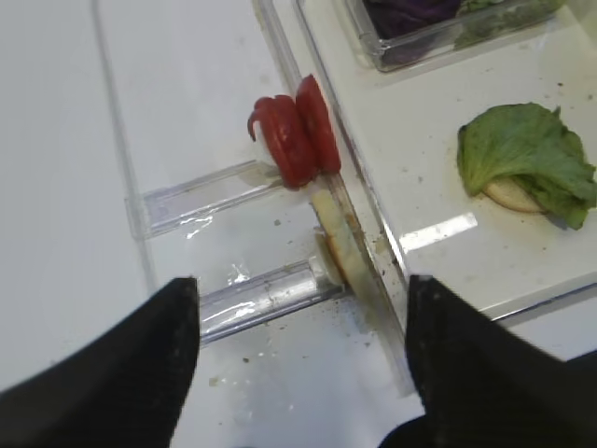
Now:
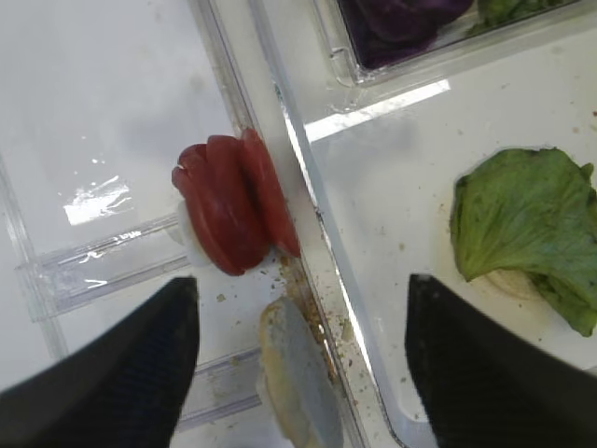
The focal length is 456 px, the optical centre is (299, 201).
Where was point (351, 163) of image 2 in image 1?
[377, 123]
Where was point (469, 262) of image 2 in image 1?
[473, 180]
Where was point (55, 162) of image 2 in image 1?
[163, 131]
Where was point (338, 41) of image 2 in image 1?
[364, 49]
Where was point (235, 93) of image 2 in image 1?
[292, 83]
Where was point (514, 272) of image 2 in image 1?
[509, 184]
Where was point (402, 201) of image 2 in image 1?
[418, 147]
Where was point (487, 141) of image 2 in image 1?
[479, 104]
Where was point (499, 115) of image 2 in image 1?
[486, 87]
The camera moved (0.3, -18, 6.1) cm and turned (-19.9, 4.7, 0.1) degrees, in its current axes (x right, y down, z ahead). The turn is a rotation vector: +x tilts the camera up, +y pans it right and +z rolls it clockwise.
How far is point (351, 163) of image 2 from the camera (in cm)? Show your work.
In image 1: (377, 123)
Lens distortion: small
Corrected for the turn = (377, 123) rotated by (19.9, -4.7, -0.1) degrees = (346, -56)
Parallax in y = -56 - 163 = -219 px
Pixels from centre = -56 - 201 = -257 px
Depth = (focal length × move down - pixels from centre × move ahead) / parallax = (456 × (-18) - (-257) × 6.1) / (-219) = (-8208 - (-1567.7)) / (-219) = -6640.3 / (-219) = 30.3 cm
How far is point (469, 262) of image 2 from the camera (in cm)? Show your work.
In image 1: (473, 180)
Lens distortion: small
Corrected for the turn = (473, 180) rotated by (19.9, -4.7, -0.1) degrees = (443, 15)
Parallax in y = 15 - 262 = -247 px
Pixels from centre = 15 - 201 = -186 px
Depth = (focal length × move down - pixels from centre × move ahead) / parallax = (456 × (-18) - (-186) × 6.1) / (-247) = (-8208 - (-1134.6)) / (-247) = -7073.4 / (-247) = 28.6 cm
